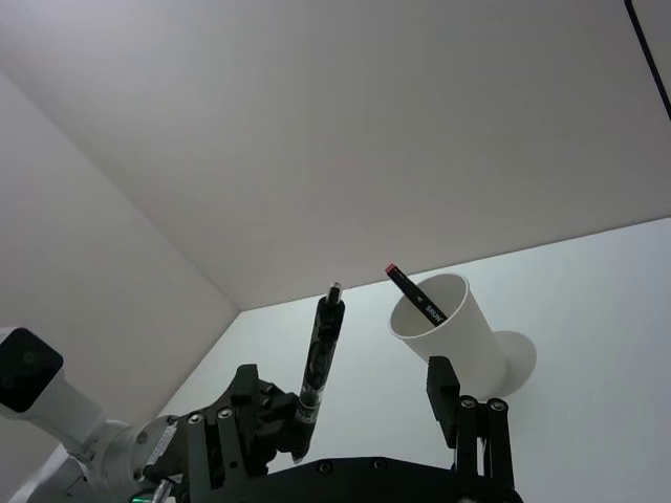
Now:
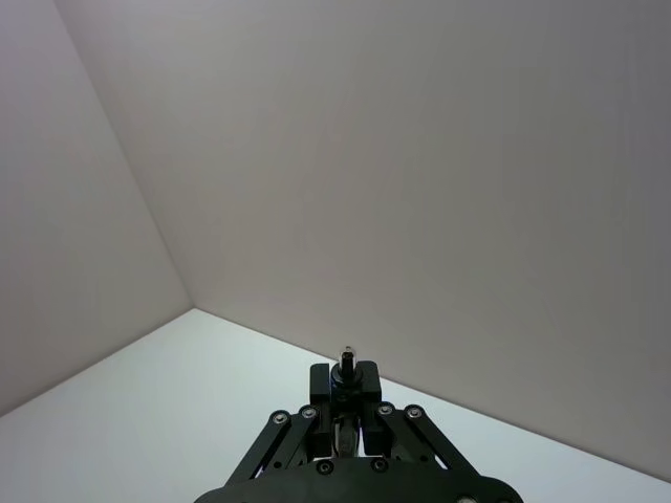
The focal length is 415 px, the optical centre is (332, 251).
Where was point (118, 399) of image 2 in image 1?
[219, 389]
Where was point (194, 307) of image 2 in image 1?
[240, 311]
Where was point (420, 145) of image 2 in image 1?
[364, 95]
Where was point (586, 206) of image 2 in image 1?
[473, 86]
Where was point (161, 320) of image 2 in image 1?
[220, 330]
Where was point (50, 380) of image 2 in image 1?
[157, 406]
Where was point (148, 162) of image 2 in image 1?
[163, 207]
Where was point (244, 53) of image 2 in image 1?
[221, 87]
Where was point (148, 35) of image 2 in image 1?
[138, 105]
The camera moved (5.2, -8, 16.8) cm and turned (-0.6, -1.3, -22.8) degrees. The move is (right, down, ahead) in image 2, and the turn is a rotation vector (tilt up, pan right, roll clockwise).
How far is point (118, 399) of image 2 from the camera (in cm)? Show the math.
Same point in image 1: (219, 389)
Lens distortion: small
Corrected for the turn = (219, 389) rotated by (0.6, 1.3, 22.8) degrees = (186, 331)
Shift in x = 186 − 118 = 68 px
Pixels from centre = 186 − 332 = -146 px
Depth = (focal length × move right − pixels from centre × move ahead) ÷ shift = (415 × 5.2 − (-146) × 16.8) ÷ 68 = (2158 − (-2452.8)) ÷ 68 = 4610.8 ÷ 68 = 67.8 cm
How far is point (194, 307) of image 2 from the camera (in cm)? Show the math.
Same point in image 1: (240, 311)
Lens distortion: small
Corrected for the turn = (240, 311) rotated by (0.6, 1.3, 22.8) degrees = (235, 268)
Shift in x = 235 − 194 = 41 px
Pixels from centre = 235 − 332 = -97 px
Depth = (focal length × move right − pixels from centre × move ahead) ÷ shift = (415 × 5.2 − (-97) × 16.8) ÷ 41 = (2158 − (-1629.6)) ÷ 41 = 3787.6 ÷ 41 = 92.4 cm
